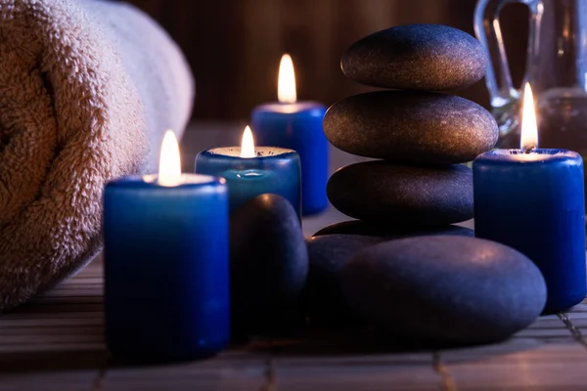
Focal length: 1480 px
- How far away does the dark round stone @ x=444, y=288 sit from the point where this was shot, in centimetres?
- 49.6 centimeters
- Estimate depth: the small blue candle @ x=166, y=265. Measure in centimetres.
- 49.1 centimeters
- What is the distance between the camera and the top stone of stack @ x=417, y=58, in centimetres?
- 57.9 centimeters
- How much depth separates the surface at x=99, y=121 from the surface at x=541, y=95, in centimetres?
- 19.0 centimeters
